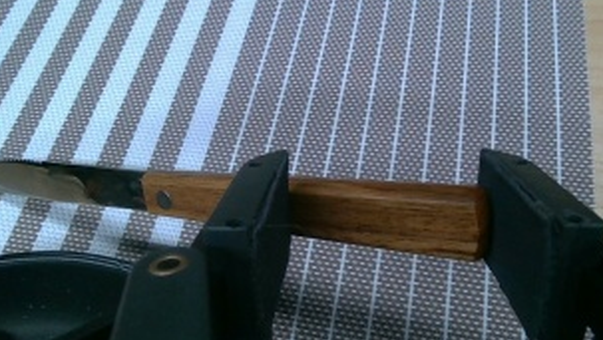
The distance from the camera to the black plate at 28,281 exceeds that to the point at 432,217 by 6.0 cm.
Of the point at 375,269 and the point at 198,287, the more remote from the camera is the point at 375,269.
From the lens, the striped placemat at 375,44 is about 19.1 cm away.
